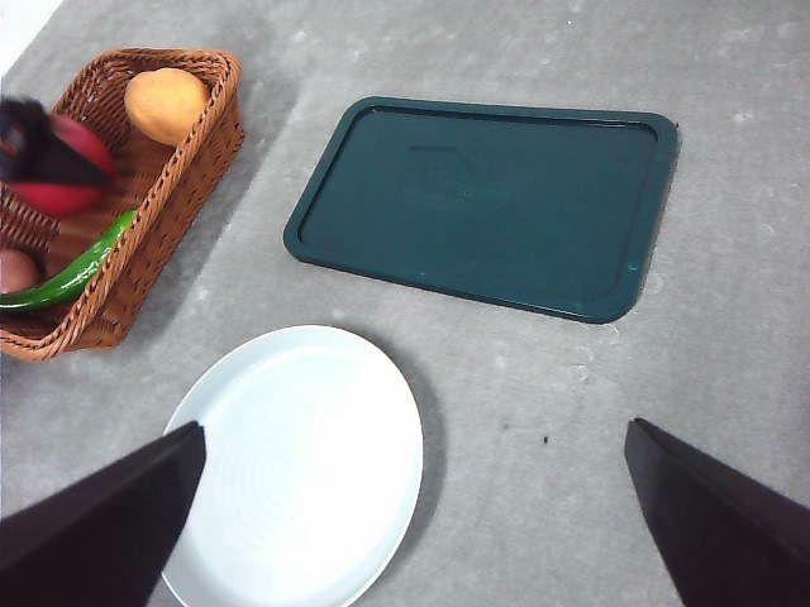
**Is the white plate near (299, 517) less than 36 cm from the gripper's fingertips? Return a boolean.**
true

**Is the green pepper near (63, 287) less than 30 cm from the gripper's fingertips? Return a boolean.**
false

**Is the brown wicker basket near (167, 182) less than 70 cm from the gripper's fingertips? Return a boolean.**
true

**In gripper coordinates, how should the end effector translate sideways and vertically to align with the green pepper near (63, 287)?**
left by 27.5 cm and down by 8.0 cm

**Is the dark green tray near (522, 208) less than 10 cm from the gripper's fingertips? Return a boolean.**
false

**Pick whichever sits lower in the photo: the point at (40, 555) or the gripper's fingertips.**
the point at (40, 555)

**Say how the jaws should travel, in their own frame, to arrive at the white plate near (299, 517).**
left by 7.0 cm, down by 17.5 cm and forward by 17.1 cm

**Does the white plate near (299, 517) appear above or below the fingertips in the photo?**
below

